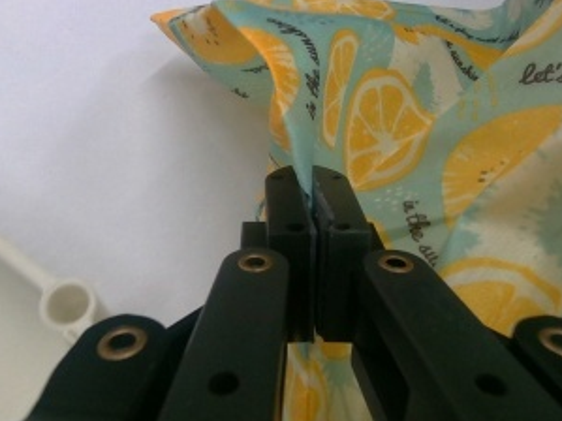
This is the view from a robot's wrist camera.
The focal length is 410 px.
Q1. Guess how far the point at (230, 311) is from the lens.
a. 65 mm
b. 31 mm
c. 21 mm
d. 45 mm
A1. a.

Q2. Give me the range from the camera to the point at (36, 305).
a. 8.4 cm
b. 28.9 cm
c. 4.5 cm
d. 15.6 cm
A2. d.

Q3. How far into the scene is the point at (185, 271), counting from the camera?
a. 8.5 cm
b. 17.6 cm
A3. b.

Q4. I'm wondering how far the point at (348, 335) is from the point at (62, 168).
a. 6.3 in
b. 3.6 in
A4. a.

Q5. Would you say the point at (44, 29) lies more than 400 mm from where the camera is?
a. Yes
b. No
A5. b.

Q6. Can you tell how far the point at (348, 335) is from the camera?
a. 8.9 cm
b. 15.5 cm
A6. a.

